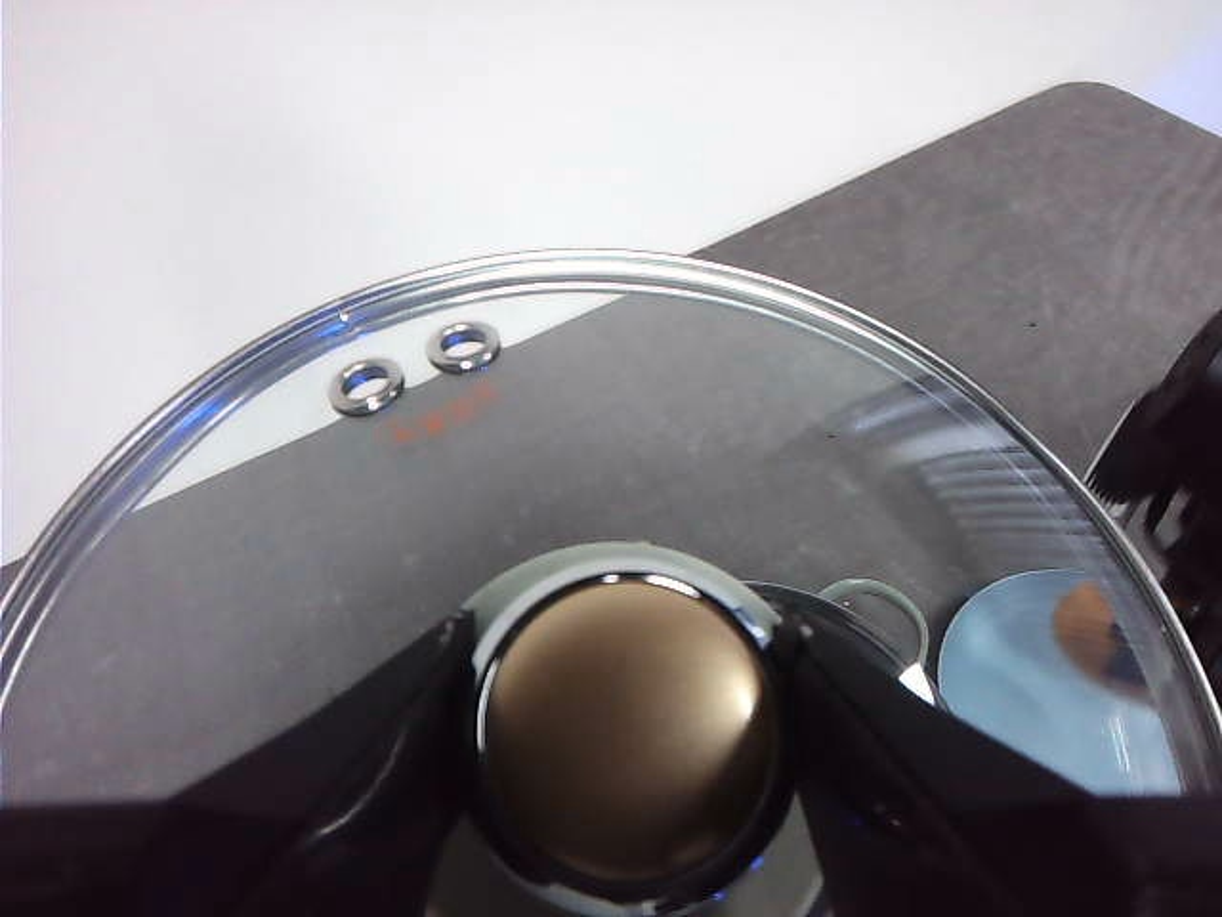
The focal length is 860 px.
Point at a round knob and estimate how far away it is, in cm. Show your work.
Pixel: (634, 740)
Opposite edges: (485, 730), (778, 730)
Apparent size = 778 - 485 = 293 px
True size: about 3.7 cm
Depth = focal length * true size / apparent size = 860 * 3.7 / 293 = 10.9 cm
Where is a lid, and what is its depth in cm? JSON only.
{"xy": [468, 419], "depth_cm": 82.5}
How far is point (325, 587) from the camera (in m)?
0.724
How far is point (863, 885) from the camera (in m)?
0.095
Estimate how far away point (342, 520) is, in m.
0.767
